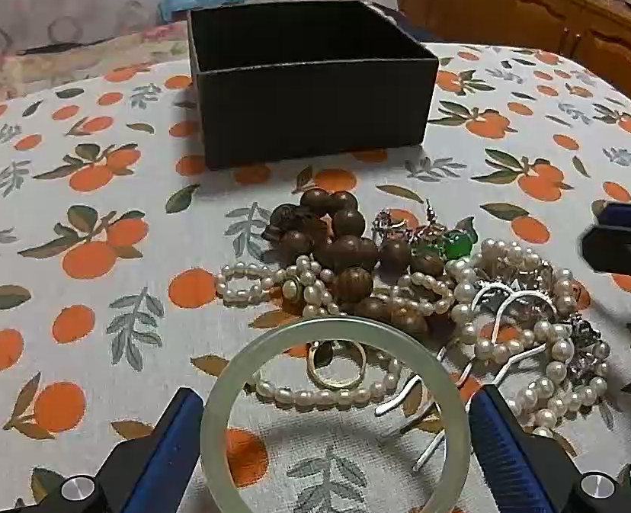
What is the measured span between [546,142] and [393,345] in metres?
0.24

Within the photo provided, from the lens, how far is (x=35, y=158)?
0.838 ft

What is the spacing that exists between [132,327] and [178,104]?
0.18 meters

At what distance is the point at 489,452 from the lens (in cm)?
9.8

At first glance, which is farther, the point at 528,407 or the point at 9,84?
the point at 9,84

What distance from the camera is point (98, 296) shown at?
18.1 centimetres

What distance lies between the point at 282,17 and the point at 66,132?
0.17 m

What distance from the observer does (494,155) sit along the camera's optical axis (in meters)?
0.27

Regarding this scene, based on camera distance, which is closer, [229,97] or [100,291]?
[100,291]

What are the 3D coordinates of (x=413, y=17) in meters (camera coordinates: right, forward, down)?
(0.473, 2.088, -1.198)

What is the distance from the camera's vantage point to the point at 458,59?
38.6cm

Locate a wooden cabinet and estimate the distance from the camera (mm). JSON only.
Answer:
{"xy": [606, 30], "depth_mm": 1121}

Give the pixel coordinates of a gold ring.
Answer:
(337, 366)

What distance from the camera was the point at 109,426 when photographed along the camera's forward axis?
0.14 meters

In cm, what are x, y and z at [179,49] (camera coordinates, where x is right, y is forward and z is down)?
(-37.4, 115.5, -56.3)

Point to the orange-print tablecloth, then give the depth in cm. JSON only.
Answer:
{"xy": [35, 366], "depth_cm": 15.5}

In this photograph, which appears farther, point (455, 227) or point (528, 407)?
point (455, 227)

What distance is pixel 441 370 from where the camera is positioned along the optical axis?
0.12 m

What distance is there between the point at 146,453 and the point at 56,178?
0.21 metres

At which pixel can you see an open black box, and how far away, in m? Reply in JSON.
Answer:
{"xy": [317, 114], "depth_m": 0.237}

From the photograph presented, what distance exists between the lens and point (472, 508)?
0.414 ft
